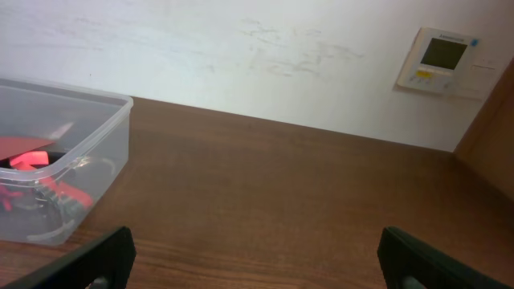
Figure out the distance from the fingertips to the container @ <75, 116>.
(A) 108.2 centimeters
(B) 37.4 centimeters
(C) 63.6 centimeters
B

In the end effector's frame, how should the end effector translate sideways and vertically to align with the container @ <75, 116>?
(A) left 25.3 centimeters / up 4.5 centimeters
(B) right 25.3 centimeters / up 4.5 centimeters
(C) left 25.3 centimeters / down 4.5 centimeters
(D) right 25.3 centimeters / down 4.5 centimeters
C

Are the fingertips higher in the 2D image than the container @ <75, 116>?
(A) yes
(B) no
B

